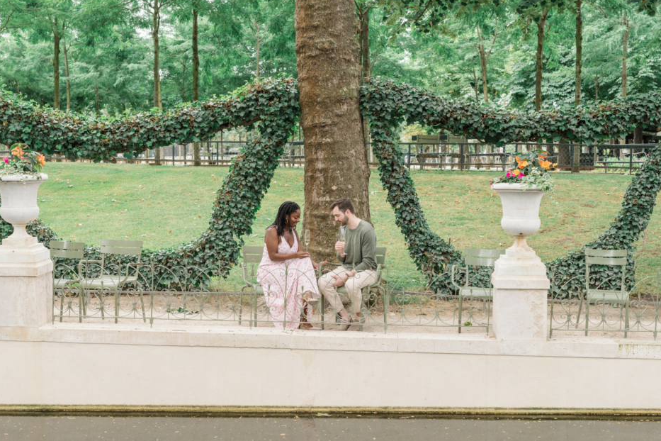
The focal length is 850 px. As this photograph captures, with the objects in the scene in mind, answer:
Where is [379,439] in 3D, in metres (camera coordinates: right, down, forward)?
(0.47, 2.09, 8.08)

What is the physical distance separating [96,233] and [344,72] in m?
9.05

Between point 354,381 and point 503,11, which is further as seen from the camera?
point 503,11

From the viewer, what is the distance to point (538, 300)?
8780mm

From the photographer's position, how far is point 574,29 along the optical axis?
28566 millimetres

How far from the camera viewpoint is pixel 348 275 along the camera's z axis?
956 centimetres

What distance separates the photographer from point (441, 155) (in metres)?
25.9

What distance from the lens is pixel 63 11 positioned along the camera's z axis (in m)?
27.8

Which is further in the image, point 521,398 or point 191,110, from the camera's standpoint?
point 191,110

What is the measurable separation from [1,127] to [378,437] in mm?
7899

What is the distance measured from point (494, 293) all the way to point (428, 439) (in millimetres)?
1753

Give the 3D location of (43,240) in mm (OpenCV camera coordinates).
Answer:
(-4309, 305, 12754)

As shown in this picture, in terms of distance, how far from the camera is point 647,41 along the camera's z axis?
2988cm

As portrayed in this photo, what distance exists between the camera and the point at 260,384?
894 cm

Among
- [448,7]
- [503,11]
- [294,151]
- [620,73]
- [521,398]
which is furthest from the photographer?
[620,73]

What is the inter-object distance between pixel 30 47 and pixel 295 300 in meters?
35.7

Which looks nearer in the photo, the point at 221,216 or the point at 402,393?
the point at 402,393

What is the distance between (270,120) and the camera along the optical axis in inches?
482

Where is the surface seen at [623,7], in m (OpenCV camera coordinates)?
(8.80, -6.39, 25.98)

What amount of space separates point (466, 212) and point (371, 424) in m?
11.9

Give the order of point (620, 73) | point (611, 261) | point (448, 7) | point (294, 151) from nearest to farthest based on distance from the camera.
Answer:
point (611, 261) < point (448, 7) < point (294, 151) < point (620, 73)

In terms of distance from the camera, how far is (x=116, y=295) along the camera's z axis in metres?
9.61

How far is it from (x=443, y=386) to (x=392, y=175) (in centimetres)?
428
